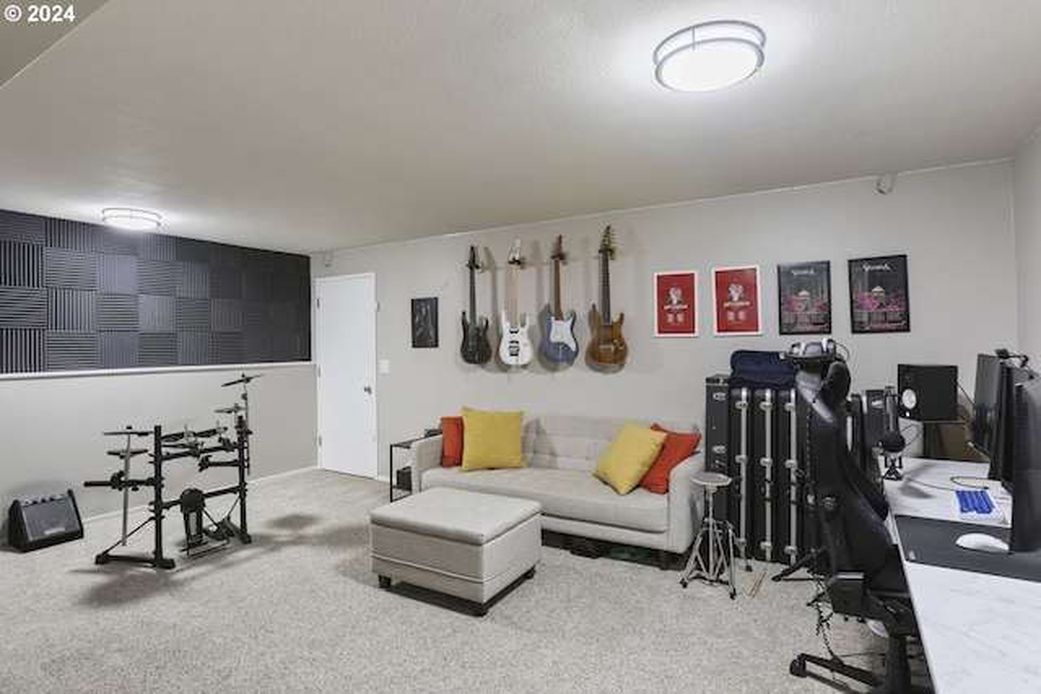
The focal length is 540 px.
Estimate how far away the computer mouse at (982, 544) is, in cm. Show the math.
Opposite edges: (956, 540), (1009, 546)
True size ≈ 16.7 cm
Apparent size = √((1009 − 956)² + (546 − 540)²) = 53 px
Distance = focal length × true size ÷ apparent size = 540 × 16.7 ÷ 53 = 170.2 cm
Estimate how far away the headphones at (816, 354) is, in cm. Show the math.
Opposite edges: (784, 360), (838, 351)
True size ≈ 20.9 cm
Apparent size = √((838 − 784)² + (360 − 351)²) = 55 px
Distance = focal length × true size ÷ apparent size = 540 × 20.9 ÷ 55 = 205.2 cm
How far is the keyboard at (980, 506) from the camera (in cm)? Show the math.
Opposite edges: (958, 512), (1003, 514)
True size ≈ 17.4 cm
Apparent size = √((1003 − 958)² + (514 − 512)²) = 45 px
Distance = focal length × true size ÷ apparent size = 540 × 17.4 ÷ 45 = 208.8 cm
